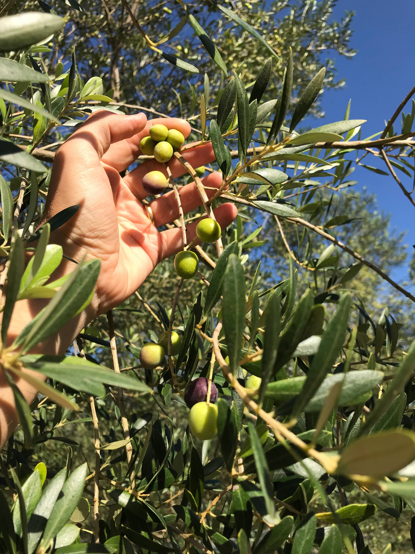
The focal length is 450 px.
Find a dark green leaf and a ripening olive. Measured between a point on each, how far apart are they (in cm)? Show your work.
Dark green leaf: pixel (325, 353), depth ≈ 18.4 cm
Ripening olive: pixel (203, 420), depth ≈ 23.7 cm
Difference in the image plane ≈ 6.8 cm
Depth difference = 23.7 - 18.4 = 5.3 cm
Total distance = sqrt(difference in the image plane^2 + depth difference^2) = sqrt(6.8^2 + 5.3^2) = 8.6 cm
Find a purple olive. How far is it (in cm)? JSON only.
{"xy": [200, 392], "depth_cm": 26.2}
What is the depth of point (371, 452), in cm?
16.1
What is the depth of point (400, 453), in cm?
15.8
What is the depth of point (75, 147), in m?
0.380
